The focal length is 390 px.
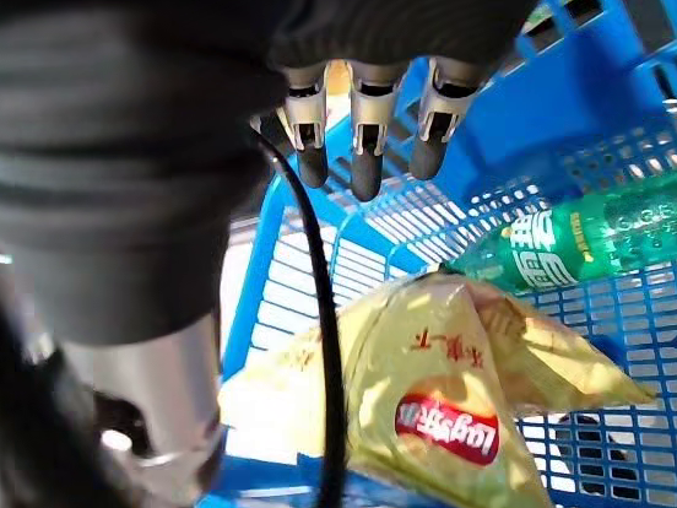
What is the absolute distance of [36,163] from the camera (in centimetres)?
6.5

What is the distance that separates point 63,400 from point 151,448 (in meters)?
0.030

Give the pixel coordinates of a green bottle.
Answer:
(586,236)

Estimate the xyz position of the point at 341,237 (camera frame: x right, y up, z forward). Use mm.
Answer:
(3, 16, 389)

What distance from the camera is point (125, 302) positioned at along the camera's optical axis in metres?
0.087

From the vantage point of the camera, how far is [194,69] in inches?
2.45

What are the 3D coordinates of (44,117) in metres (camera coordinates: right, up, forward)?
(-0.045, 0.021, 0.058)

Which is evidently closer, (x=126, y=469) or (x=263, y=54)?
(x=263, y=54)

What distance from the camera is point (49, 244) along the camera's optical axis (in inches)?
2.85

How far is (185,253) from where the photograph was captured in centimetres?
8.6

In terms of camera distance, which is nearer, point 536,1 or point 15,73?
point 15,73

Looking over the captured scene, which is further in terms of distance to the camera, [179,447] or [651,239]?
[651,239]

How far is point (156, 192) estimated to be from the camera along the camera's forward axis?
0.071m

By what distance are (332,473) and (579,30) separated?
22.5 centimetres

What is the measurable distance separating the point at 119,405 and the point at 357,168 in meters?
0.153

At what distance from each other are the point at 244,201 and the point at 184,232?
0.60 inches

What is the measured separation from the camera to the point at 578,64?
214 millimetres

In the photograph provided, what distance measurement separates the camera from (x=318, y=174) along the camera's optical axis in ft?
0.692

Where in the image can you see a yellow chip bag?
(451, 414)
